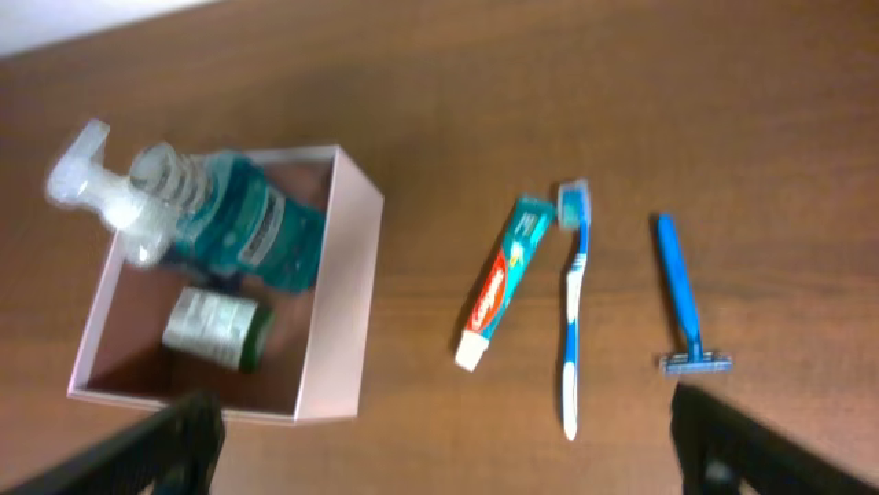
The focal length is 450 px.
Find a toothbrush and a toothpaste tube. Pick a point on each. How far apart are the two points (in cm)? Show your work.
Toothbrush: at (574, 205), depth: about 35.1 cm
Toothpaste tube: at (532, 219), depth: about 35.7 cm
Difference across the image: about 3.4 cm
Depth difference = 35.7 - 35.1 = 0.6 cm
Total distance = sqrt(difference across the image^2 + depth difference^2) = sqrt(3.4^2 + 0.6^2) = 3.5 cm
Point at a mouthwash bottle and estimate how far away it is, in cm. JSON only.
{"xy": [197, 208], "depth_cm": 27.7}
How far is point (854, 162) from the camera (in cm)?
32.1
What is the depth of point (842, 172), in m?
0.321
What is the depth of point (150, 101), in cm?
54.2
